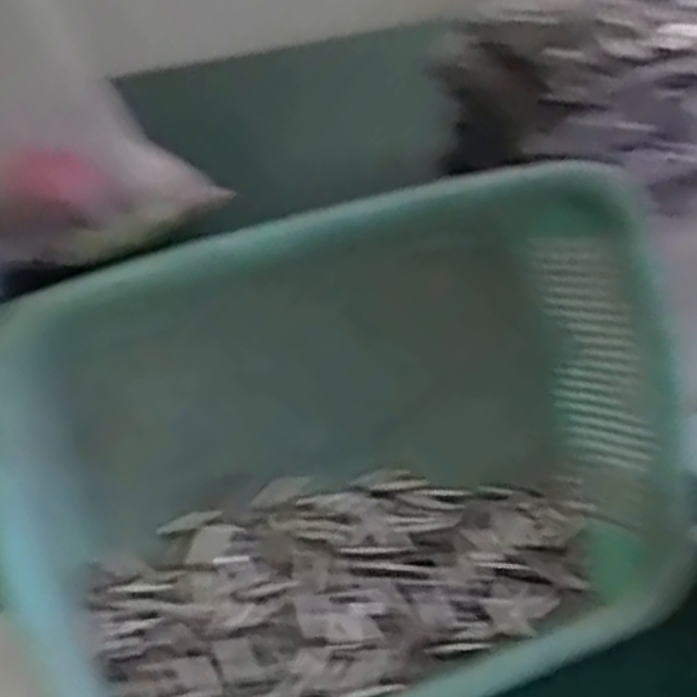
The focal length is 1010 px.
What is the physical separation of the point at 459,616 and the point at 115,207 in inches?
17.42

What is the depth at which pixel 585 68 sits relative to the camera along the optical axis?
2.419 ft

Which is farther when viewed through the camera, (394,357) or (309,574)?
(394,357)

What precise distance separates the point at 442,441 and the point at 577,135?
31.8 centimetres

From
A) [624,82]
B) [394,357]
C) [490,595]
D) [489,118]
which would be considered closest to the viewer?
[490,595]

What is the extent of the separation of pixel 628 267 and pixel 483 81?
0.399 m

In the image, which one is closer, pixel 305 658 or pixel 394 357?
pixel 305 658

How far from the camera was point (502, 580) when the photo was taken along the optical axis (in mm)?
489

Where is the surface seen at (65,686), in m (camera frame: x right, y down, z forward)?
(-0.116, 0.139, 0.402)

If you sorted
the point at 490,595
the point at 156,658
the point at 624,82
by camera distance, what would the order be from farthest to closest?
the point at 624,82
the point at 490,595
the point at 156,658

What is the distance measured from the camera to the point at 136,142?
2.609 feet

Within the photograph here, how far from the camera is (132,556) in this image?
0.455 m

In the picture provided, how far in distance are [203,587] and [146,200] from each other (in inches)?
16.60

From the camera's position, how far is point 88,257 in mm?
786

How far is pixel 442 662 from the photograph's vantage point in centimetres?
46.7

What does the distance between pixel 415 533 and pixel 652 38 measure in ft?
1.484

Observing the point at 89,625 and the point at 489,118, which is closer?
the point at 89,625

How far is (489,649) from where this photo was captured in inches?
18.39

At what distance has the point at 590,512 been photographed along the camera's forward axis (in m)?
0.515

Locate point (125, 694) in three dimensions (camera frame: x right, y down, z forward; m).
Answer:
(-0.096, 0.149, 0.424)

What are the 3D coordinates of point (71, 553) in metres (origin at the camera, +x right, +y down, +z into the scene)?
(-0.124, 0.092, 0.442)

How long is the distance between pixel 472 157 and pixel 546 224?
0.505 meters

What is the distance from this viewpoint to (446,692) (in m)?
0.447
